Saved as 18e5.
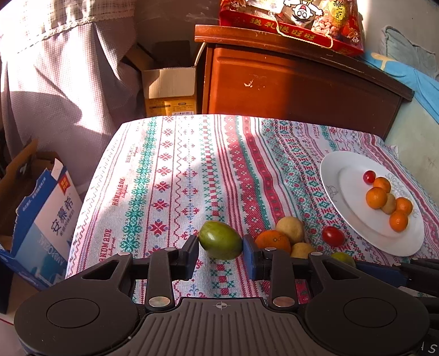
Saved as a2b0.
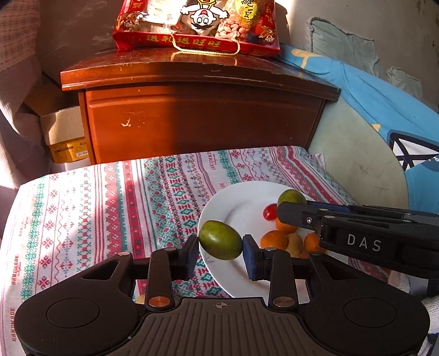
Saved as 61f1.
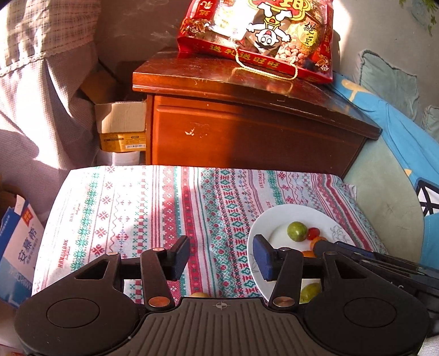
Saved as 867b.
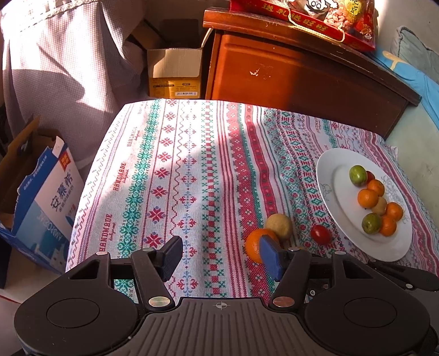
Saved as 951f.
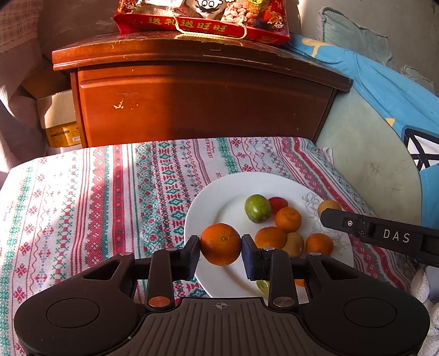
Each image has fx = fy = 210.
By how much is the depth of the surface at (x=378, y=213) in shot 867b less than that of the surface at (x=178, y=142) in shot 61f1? 11.6 cm
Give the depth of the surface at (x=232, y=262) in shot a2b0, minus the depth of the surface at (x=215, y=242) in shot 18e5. 8.0 cm
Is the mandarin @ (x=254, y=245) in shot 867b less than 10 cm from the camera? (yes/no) No
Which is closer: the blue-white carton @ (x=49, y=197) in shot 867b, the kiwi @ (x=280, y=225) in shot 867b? The kiwi
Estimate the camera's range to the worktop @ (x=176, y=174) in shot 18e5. Roughly 25.6 cm
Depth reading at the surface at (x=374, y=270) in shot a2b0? Roughly 22.8 cm
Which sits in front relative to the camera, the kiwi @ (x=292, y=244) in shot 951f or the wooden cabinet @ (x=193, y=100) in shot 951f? The kiwi
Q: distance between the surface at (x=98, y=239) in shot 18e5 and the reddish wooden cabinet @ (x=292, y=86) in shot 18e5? Roughly 37.2 cm
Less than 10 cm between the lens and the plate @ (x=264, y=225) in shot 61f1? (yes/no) No
